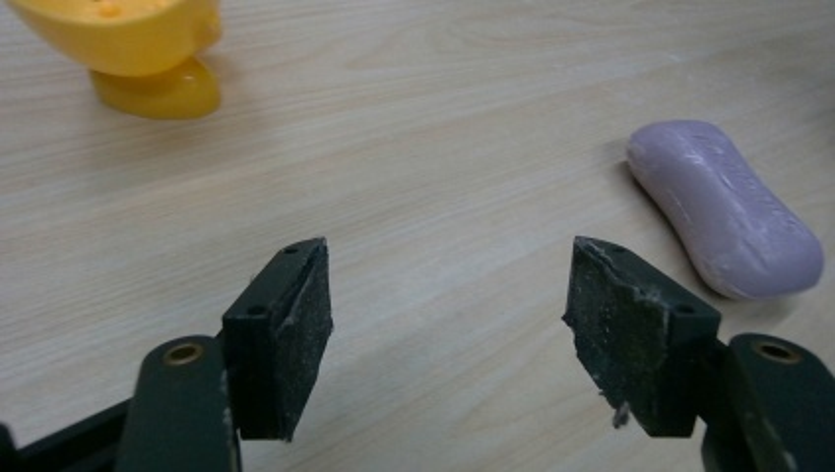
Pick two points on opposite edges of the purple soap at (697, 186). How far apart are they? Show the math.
Physical span ~ 9.5 cm
Opposite edges: (645, 128), (791, 293)
Span in the image = sqrt((791 - 645)**2 + (293 - 128)**2) = 220 px
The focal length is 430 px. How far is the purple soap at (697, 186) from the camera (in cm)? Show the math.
Distance = focal length * physical span / span in the image = 430 * 9.5 / 220 = 18.6 cm
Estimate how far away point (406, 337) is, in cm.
14.7
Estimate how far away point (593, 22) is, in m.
0.313
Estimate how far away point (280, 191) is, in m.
0.170
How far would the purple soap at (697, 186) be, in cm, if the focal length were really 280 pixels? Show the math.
Distance = focal length * physical span / span in the image = 280 * 9.5 / 220 = 12.1 cm
